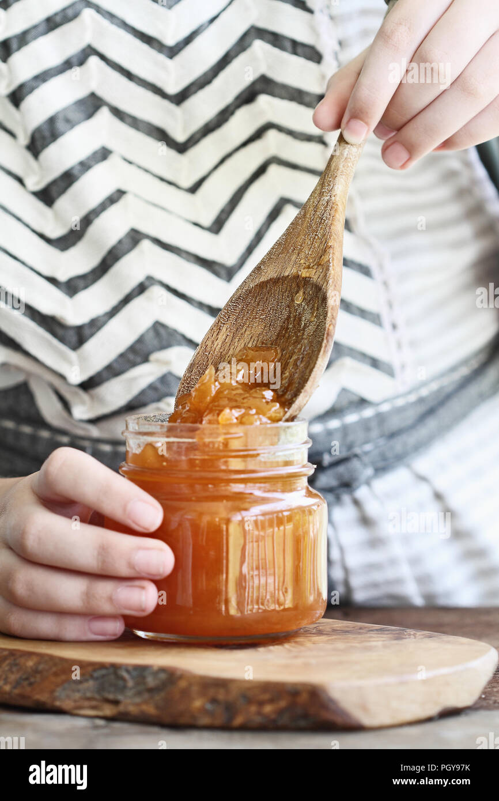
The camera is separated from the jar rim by 376 mm.
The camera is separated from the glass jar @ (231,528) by 368 mm.
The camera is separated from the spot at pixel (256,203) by 524 mm.
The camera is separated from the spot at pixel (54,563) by 379 mm.
